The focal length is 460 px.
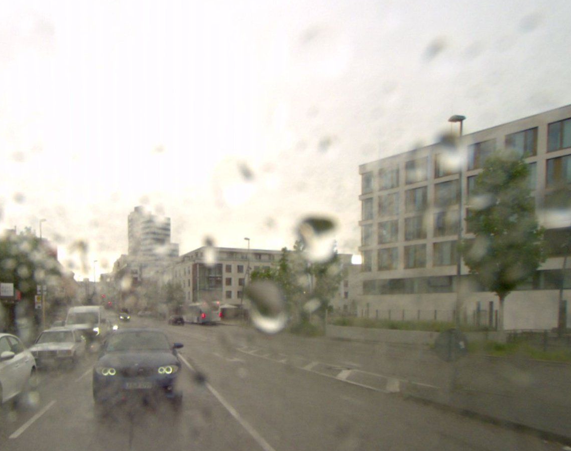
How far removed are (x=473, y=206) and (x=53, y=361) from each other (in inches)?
694

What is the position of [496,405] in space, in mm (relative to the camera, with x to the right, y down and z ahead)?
(3420, 3078, 8571)

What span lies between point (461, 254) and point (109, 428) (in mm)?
18202

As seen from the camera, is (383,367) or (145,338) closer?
(145,338)

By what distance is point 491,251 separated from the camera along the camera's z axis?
69.1 ft

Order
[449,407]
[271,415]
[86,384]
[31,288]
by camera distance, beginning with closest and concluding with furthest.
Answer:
[271,415] < [449,407] < [86,384] < [31,288]

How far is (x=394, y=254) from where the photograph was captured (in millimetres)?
62248

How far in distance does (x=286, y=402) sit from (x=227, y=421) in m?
1.94

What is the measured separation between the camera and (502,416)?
7489mm

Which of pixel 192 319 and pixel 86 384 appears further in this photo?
pixel 192 319

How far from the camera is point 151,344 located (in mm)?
9701

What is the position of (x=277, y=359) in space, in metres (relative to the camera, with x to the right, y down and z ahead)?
(-0.31, 5.07, 17.63)

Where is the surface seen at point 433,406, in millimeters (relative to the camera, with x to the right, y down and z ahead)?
(2421, 3105, 8368)

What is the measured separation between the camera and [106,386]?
7.31 meters

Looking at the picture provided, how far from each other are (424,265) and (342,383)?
49.9m

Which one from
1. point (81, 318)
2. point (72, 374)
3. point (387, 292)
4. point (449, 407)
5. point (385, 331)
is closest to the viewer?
point (449, 407)

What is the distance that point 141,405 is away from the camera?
7.24 m

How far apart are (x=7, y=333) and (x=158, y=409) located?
3487 centimetres

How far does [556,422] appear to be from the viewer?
23.8 ft

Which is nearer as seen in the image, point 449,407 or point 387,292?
point 449,407

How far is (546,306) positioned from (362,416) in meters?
49.9

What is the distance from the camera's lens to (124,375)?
295 inches

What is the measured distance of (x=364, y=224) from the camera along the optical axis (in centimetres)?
6499
